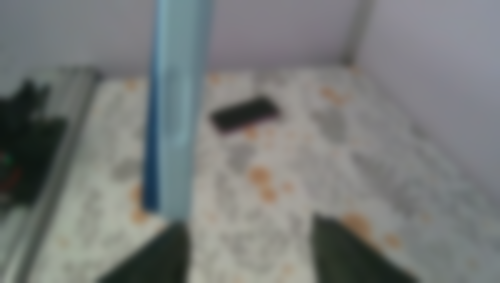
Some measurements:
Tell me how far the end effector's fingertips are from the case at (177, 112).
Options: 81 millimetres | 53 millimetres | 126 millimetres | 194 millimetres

53 millimetres

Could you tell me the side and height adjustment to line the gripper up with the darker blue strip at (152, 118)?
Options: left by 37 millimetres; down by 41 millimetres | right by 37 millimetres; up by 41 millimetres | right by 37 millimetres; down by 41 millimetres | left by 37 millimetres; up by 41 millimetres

left by 37 millimetres; up by 41 millimetres

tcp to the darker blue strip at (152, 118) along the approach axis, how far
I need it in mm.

12 millimetres

